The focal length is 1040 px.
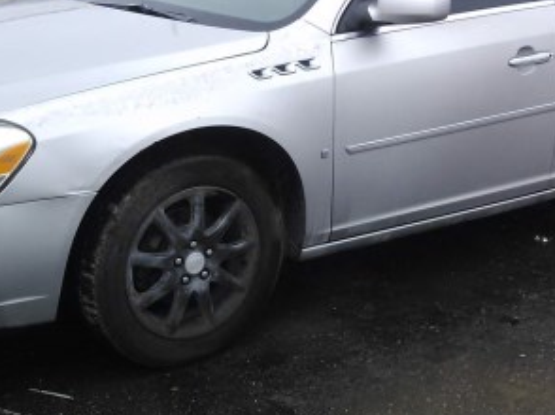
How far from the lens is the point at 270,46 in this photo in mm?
3666

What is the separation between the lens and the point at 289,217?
3.89 m

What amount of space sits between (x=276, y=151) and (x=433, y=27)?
88 centimetres

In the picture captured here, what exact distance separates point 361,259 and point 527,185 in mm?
820

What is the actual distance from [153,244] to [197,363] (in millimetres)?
493

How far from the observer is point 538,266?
4.75m

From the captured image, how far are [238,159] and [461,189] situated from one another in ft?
3.58

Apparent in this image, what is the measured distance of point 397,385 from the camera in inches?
142

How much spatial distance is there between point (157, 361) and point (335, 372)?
63cm

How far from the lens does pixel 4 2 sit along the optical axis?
4.49 metres

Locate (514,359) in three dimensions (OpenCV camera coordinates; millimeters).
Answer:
(874, 560, 3847)

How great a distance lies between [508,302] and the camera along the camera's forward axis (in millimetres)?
4349

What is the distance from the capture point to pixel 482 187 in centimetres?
437

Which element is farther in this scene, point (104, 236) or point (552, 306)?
point (552, 306)

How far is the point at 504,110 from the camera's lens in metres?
4.30

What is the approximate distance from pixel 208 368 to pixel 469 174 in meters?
1.39

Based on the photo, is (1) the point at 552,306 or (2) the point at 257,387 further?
(1) the point at 552,306

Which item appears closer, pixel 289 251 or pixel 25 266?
pixel 25 266

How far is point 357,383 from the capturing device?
11.9ft

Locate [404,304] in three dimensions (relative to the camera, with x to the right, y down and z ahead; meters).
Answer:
(0.53, 0.40, 4.31)

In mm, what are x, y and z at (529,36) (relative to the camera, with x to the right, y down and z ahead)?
(1053, -715, 4346)
